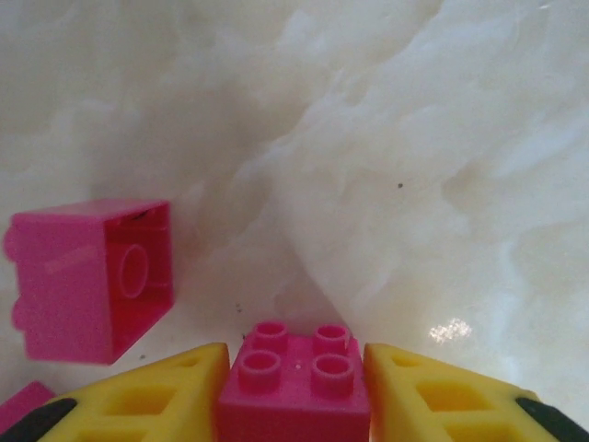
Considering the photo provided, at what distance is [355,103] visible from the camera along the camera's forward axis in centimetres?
9.1

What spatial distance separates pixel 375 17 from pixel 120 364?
0.121 meters

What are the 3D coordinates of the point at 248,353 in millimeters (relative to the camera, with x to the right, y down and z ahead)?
(-11, 29, 83)

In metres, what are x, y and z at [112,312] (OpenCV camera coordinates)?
(-0.037, 0.018, 0.074)

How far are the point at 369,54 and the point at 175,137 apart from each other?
5.4 cm

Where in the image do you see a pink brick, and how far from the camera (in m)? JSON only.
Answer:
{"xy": [296, 378], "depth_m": 0.083}

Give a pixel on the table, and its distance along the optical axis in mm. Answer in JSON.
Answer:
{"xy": [414, 138], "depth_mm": 92}

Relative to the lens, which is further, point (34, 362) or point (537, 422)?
point (34, 362)

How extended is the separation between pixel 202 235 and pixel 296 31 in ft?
0.191

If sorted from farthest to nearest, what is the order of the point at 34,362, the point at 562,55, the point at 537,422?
the point at 34,362 > the point at 562,55 > the point at 537,422

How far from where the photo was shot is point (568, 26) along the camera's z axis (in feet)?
0.277

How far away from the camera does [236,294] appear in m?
0.103

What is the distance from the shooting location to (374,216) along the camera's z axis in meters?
0.096

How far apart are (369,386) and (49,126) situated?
0.109 meters

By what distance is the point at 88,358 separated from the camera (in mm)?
74

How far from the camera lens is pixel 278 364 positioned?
79mm

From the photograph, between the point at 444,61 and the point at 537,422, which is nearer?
the point at 537,422

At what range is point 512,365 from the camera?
100 mm

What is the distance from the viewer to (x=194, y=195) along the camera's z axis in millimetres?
99
